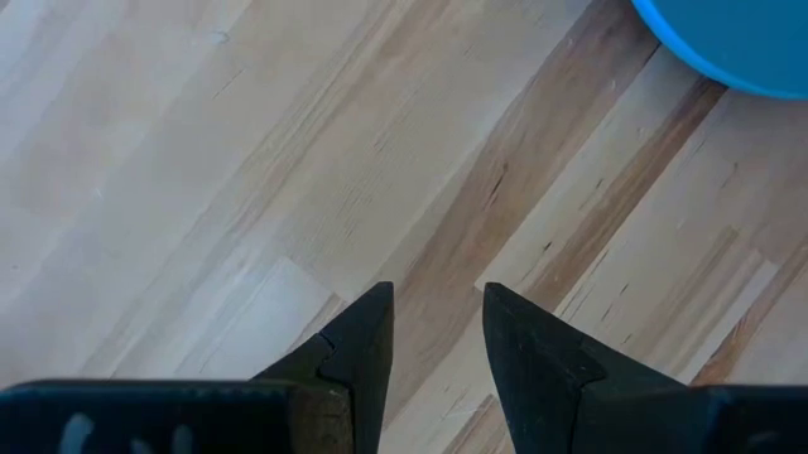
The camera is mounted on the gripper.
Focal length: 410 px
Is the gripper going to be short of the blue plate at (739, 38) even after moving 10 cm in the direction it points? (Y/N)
Y
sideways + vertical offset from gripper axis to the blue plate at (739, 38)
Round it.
It's 16 cm to the right and 8 cm up in the gripper's frame.
